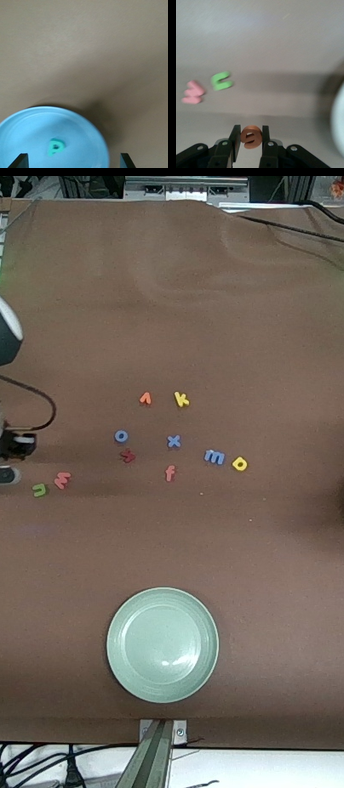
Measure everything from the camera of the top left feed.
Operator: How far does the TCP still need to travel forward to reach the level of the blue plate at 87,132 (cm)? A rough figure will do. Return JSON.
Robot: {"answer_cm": 9}
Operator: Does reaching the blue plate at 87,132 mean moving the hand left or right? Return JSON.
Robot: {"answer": "right"}
